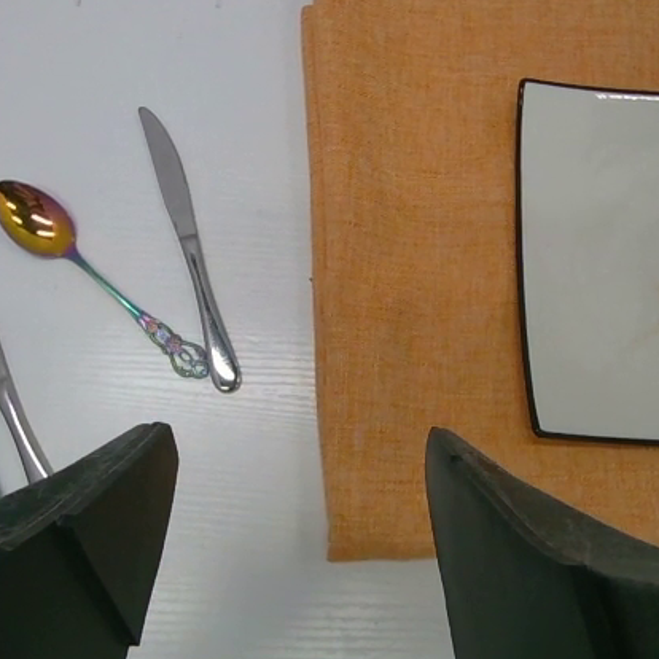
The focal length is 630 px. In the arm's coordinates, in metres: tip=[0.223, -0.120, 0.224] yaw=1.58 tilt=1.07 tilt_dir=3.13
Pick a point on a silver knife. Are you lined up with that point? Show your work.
Silver knife: pixel (187, 242)
Where the gripper would land, going straight down: (303, 462)
Error right in the image ~ -0.072 m
Error up in the image ~ 0.132 m
Image right, in the arm's axes = (cos(yaw), sin(yaw)) = (cos(1.58), sin(1.58)) = (-0.009, 1.000)
Image up, in the arm's axes = (-sin(yaw), cos(yaw)) = (-1.000, -0.009)
Move = error right * image right + error up * image up = -0.072 * (-0.009, 1.000) + 0.132 * (-1.000, -0.009) = (-0.131, -0.073) m
Target = tip + move = (0.223, -0.120) + (-0.131, -0.073) = (0.092, -0.193) m
Length of the move = sqrt((-0.131)**2 + (-0.073)**2) = 0.150 m
Lined up (within 0.02 m)? 0.150 >= 0.02, so no
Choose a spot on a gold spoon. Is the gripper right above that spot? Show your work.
Gold spoon: pixel (40, 222)
Where the gripper would land, going straight down: (303, 462)
Error right in the image ~ -0.155 m
Error up in the image ~ 0.136 m
Image right, in the arm's axes = (cos(yaw), sin(yaw)) = (cos(1.58), sin(1.58)) = (-0.009, 1.000)
Image up, in the arm's axes = (-sin(yaw), cos(yaw)) = (-1.000, -0.009)
Move = error right * image right + error up * image up = -0.155 * (-0.009, 1.000) + 0.136 * (-1.000, -0.009) = (-0.135, -0.156) m
Target = tip + move = (0.223, -0.120) + (-0.135, -0.156) = (0.088, -0.276) m
Length of the move = sqrt((-0.135)**2 + (-0.156)**2) = 0.206 m
Lined up (within 0.02 m)? 0.206 >= 0.02, so no
